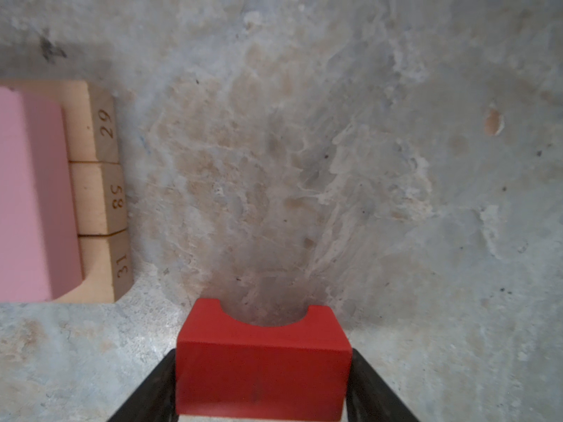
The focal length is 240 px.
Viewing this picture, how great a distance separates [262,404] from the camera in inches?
3.06

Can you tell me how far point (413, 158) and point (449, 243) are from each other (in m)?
0.040

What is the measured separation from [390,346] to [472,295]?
1.71 inches

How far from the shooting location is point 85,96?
7.7 cm

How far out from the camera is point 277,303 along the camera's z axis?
107 millimetres

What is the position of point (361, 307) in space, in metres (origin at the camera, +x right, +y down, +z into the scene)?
(0.037, 0.042, 0.111)

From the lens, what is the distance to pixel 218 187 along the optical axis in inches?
3.86

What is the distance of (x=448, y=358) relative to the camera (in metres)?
0.118

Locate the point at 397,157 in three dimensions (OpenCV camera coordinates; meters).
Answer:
(0.047, -0.020, 0.104)

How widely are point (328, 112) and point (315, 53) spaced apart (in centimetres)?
2.1

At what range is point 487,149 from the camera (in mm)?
107

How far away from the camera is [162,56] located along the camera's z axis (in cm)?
9.0

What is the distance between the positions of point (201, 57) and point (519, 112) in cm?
12.7

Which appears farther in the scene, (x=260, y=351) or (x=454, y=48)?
(x=454, y=48)

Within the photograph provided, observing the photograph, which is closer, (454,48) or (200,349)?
(200,349)

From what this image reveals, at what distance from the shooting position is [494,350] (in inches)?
4.72

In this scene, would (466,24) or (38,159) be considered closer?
(38,159)

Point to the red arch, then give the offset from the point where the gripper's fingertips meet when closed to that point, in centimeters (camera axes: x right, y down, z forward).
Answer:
(261, 369), offset (0.2, -0.6, -1.4)
